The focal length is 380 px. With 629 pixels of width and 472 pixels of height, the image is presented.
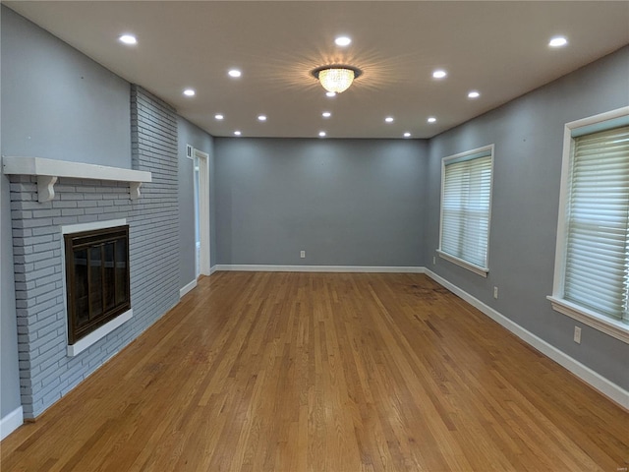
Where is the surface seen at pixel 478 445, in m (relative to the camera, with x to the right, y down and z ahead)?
(0.98, 1.25, 2.26)

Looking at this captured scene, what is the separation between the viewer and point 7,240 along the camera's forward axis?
2.30 meters

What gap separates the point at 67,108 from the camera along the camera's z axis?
288cm

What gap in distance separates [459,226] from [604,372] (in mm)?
3226

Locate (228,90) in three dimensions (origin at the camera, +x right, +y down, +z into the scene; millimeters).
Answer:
(-916, -1544, 4027)

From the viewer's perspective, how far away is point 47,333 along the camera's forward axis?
260cm

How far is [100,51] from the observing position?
2.99 m

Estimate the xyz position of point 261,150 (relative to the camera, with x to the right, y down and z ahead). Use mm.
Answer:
(-1025, -1658, 7375)

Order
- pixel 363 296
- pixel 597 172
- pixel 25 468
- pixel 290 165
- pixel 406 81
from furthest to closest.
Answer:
pixel 290 165, pixel 363 296, pixel 406 81, pixel 597 172, pixel 25 468

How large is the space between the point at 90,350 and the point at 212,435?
146 centimetres

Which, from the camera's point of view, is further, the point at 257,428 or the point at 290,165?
the point at 290,165

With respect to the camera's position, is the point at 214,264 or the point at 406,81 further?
the point at 214,264

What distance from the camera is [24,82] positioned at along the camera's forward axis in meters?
2.43

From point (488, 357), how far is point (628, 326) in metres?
1.15

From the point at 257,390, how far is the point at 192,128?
14.7 feet

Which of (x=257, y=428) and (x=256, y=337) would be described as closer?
(x=257, y=428)

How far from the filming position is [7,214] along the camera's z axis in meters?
2.29

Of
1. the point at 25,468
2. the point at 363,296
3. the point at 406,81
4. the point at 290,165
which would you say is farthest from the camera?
the point at 290,165

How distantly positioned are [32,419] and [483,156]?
5366 millimetres

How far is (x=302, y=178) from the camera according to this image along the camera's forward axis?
742 centimetres

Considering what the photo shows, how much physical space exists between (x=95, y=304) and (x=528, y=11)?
3745 mm

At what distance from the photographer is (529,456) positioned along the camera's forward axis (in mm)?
2164

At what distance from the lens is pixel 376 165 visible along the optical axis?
7402 millimetres
